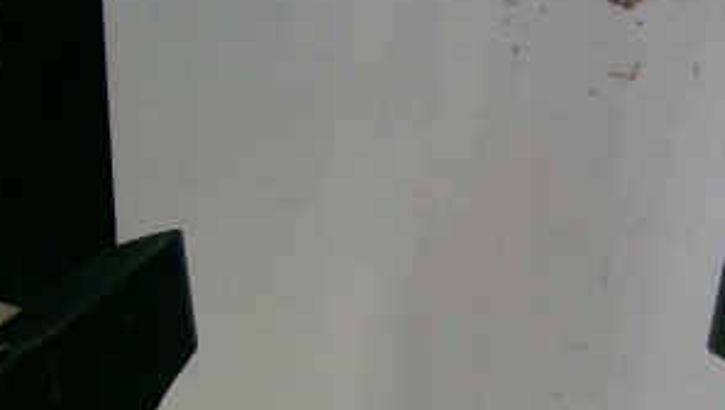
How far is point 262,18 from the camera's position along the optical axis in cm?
24.3

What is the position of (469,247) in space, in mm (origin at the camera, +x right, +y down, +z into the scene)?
(52, 21, 253)

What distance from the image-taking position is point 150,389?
0.082m

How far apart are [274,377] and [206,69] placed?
15.0 centimetres

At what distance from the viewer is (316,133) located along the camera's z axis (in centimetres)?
24.9

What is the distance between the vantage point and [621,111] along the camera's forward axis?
0.797 ft

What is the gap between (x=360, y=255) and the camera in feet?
0.837

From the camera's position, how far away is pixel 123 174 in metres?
0.254

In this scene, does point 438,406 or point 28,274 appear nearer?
point 438,406

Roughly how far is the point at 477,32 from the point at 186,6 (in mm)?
131

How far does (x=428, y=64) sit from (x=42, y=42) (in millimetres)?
233

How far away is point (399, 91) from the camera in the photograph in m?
0.245

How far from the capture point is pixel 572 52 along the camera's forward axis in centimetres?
24.0

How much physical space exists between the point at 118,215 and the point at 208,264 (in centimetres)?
4.7

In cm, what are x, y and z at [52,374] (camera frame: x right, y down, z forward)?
(-3.6, 2.0, 6.3)

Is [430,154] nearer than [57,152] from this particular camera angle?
Yes

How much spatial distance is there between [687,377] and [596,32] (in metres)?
0.179

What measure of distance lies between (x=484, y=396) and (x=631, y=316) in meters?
0.084

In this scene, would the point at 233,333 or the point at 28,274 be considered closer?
the point at 233,333

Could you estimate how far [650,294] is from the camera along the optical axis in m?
0.253

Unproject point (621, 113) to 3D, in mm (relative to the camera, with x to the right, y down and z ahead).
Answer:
(123, -43, 243)
